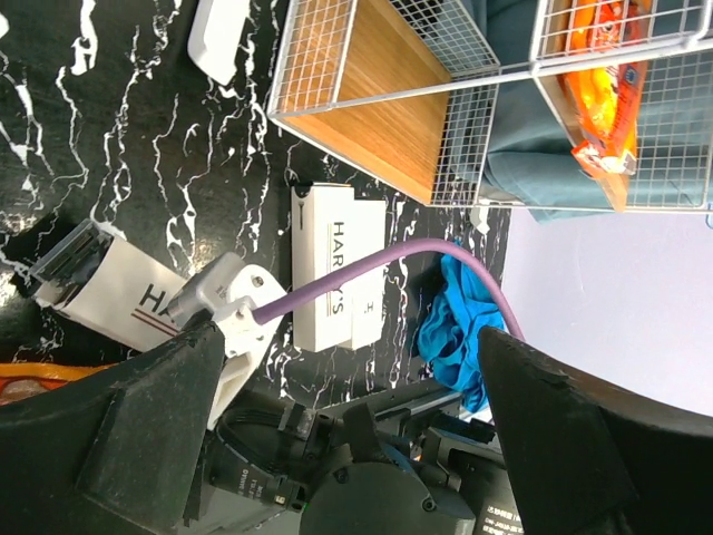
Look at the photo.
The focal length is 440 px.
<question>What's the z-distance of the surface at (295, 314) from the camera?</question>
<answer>44.6 cm</answer>
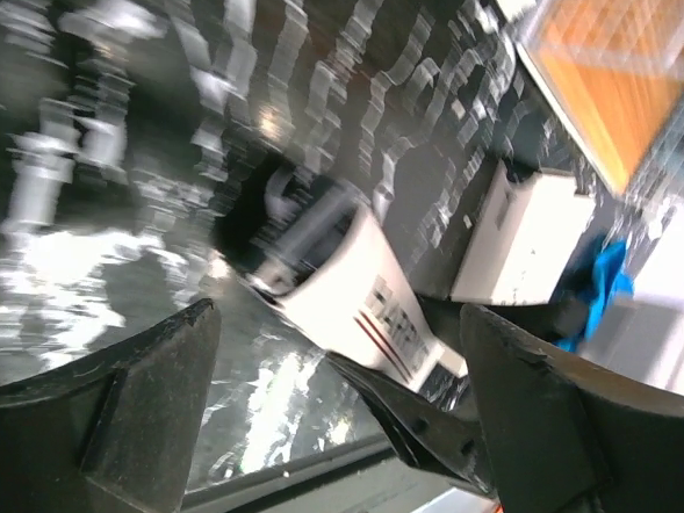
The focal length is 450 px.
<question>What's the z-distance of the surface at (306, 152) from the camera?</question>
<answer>20.4 cm</answer>
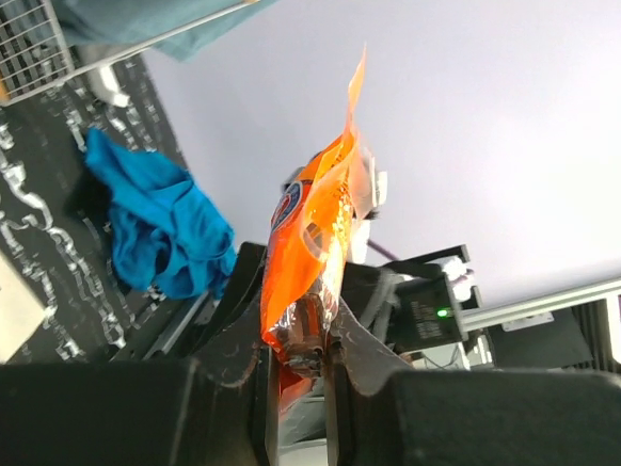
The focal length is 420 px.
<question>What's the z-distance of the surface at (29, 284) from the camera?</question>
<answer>35.2 cm</answer>
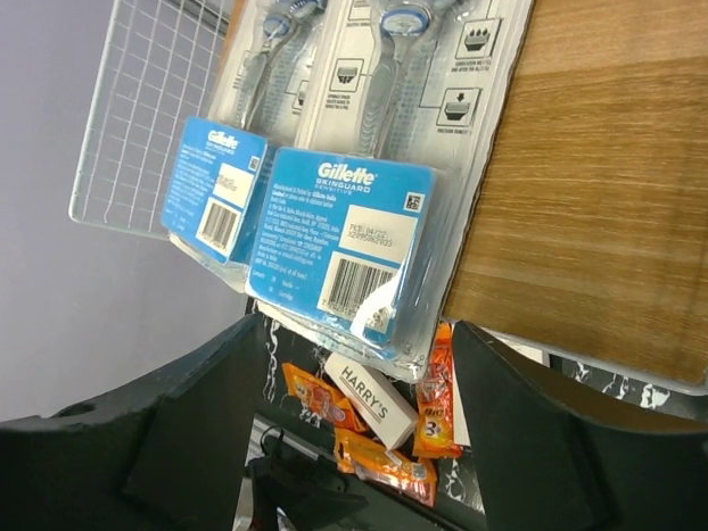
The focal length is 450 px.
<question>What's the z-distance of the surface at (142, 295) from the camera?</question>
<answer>81.9 cm</answer>
